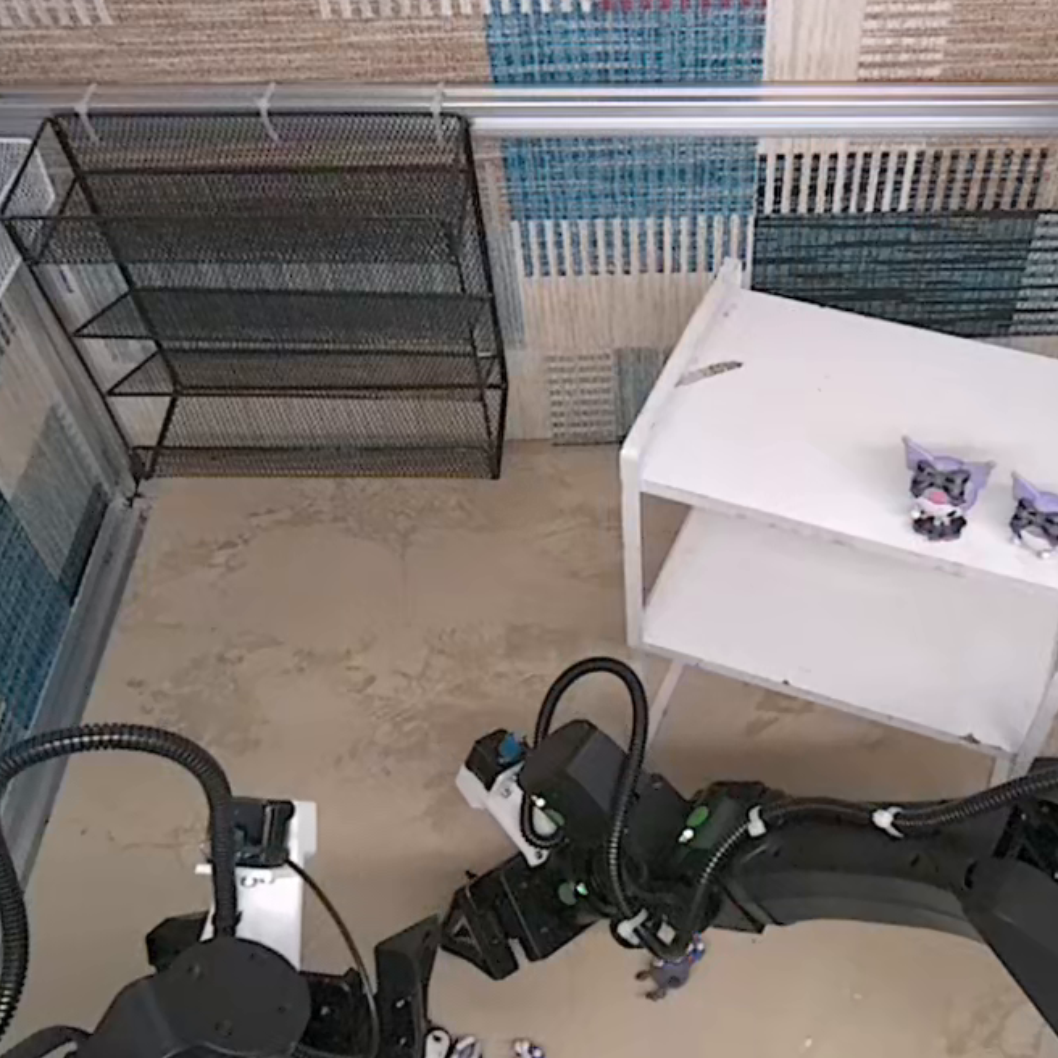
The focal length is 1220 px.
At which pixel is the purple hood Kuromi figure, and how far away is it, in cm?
(1039, 521), 68.0 cm
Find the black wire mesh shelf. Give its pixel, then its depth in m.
(258, 315), 1.140 m
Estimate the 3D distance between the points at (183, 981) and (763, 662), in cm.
48.7
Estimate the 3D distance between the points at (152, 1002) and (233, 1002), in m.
0.029
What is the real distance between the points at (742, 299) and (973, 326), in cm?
39.6
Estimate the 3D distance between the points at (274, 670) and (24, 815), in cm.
23.4
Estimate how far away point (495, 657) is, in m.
1.079
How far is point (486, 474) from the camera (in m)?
1.110
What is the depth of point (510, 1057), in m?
0.852
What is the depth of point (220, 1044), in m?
0.450
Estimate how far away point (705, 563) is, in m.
0.932
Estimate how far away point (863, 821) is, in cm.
62.3
